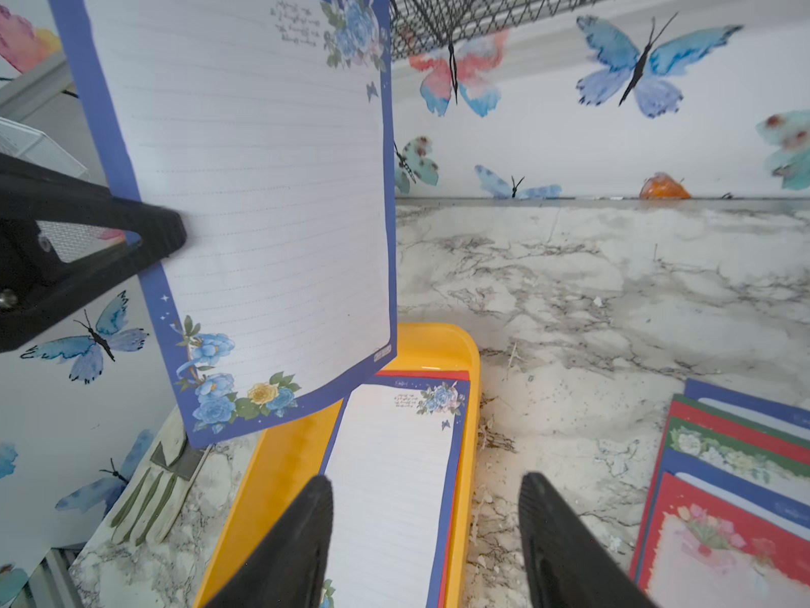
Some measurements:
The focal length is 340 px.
The sideways and vertical offset from the gripper's axis to the blue-bordered sheet at 237,98 is 0.072 m to the left and 0.095 m up.
Depth-wise, along the approach, the blue-bordered sheet at 237,98 lies in front of the fingers by 0.089 m.
